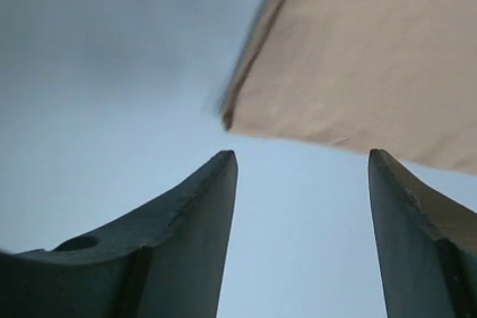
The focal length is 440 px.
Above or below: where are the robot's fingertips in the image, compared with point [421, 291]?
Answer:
above
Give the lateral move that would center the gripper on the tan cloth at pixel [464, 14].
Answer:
75 mm to the right
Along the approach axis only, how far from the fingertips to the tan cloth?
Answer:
roughly 81 mm
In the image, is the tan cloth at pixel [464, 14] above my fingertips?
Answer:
yes
